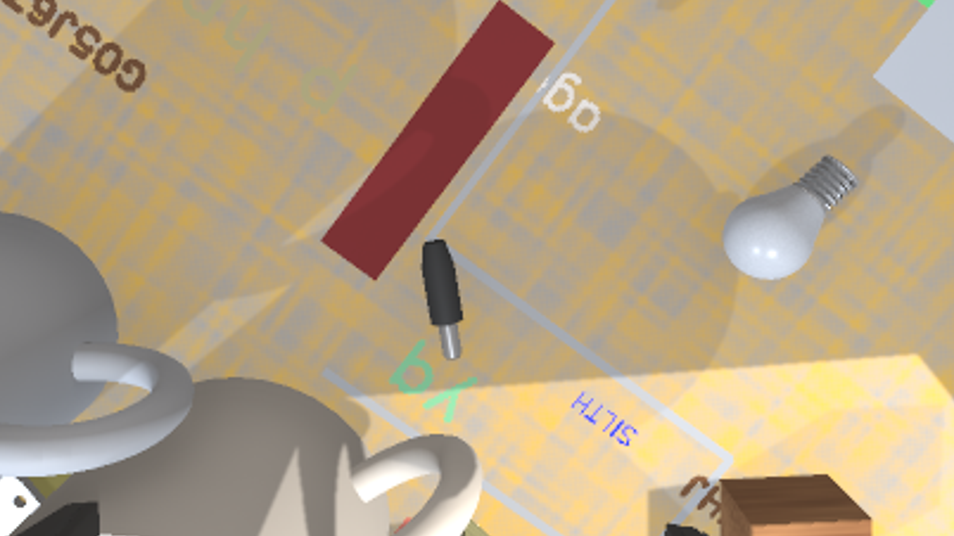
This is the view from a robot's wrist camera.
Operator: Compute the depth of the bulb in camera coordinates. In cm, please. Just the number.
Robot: 19.7
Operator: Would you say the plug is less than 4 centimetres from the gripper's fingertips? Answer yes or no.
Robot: No.
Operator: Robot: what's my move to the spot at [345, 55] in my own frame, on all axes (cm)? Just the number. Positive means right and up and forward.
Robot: (-1.9, 8.2, 10.0)
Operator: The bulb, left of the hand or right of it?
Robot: right
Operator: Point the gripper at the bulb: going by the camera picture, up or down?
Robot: up
